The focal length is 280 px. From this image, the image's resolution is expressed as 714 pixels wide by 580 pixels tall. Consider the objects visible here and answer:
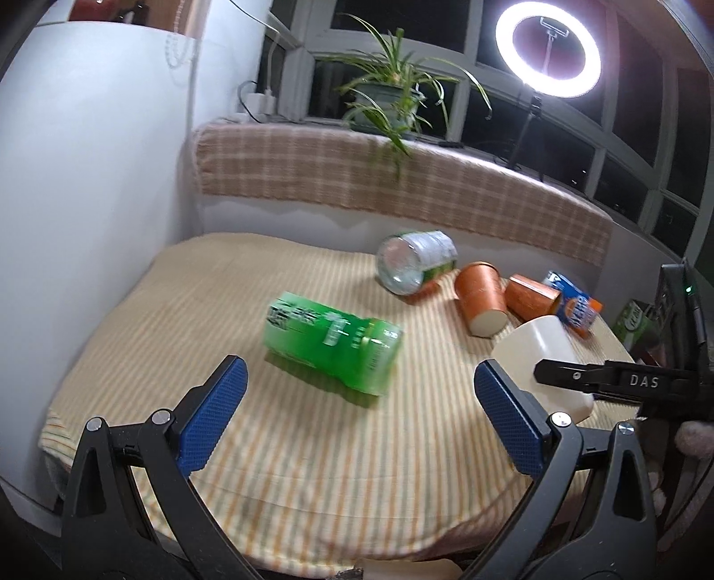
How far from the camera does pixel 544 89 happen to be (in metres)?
0.384

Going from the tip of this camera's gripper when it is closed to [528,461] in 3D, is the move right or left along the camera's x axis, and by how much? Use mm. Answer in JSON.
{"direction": "right", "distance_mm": 52}

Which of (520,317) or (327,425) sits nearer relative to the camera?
(327,425)

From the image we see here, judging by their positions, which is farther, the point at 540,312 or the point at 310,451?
the point at 540,312

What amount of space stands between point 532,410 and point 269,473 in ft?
0.590

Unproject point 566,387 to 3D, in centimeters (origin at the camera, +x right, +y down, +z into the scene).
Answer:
(14.4, 7.3, 13.9)

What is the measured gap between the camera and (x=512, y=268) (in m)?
0.520

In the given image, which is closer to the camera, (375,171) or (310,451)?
(310,451)

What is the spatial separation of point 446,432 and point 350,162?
1.344ft

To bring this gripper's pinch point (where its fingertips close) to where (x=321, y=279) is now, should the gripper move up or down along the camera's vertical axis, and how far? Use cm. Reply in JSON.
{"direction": "up", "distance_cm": 3.9}

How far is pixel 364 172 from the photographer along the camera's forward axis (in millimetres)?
437

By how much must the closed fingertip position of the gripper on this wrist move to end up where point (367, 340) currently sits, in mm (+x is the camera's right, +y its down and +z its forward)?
(8, 10, 79)

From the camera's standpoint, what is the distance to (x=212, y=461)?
151 mm

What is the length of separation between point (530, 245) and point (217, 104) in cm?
73.8

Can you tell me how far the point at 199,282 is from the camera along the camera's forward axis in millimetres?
327

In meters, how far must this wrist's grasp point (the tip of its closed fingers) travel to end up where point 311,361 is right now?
0.106

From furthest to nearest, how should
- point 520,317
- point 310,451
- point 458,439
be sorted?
1. point 520,317
2. point 458,439
3. point 310,451

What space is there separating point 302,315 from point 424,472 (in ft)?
0.550

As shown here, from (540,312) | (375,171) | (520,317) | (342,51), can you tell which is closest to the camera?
(540,312)

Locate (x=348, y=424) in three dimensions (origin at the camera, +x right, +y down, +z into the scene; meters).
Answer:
(-0.008, 0.118, 0.208)

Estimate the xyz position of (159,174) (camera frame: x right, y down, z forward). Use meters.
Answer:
(-0.343, -0.187, 0.358)

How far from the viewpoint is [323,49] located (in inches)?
32.51

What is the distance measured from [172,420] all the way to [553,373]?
217 mm

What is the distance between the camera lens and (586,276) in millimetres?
518

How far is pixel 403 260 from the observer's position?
347 mm

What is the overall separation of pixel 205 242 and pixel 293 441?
0.370 meters

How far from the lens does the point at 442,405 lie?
23.4cm
